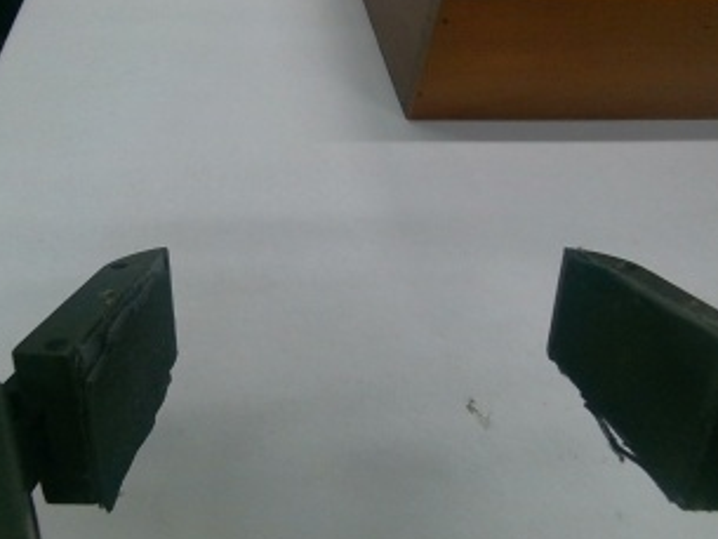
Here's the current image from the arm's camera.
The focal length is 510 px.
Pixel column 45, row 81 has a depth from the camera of 18.8 cm.
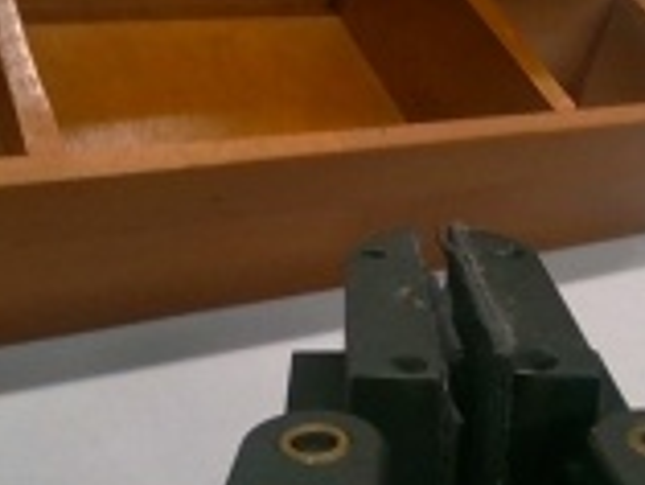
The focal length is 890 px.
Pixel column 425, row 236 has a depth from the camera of 23.3 cm.
